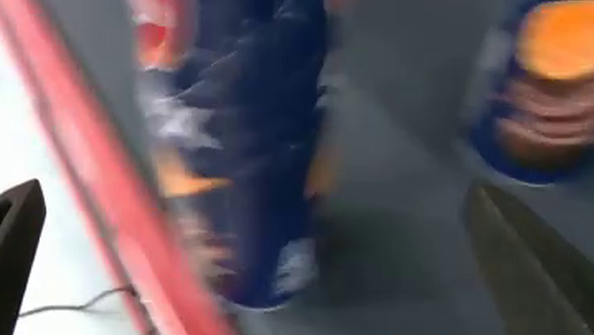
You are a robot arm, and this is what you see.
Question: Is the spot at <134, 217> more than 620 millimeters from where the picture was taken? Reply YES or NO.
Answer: NO.

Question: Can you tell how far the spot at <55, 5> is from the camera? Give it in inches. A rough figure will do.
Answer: 16 inches.

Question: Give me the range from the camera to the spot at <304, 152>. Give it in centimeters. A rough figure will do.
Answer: 15 centimeters.

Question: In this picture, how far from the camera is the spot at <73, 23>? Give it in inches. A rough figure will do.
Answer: 15 inches.

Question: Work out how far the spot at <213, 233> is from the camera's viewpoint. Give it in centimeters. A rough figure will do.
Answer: 17 centimeters.

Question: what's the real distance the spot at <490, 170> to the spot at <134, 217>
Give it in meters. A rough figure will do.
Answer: 0.19 meters.

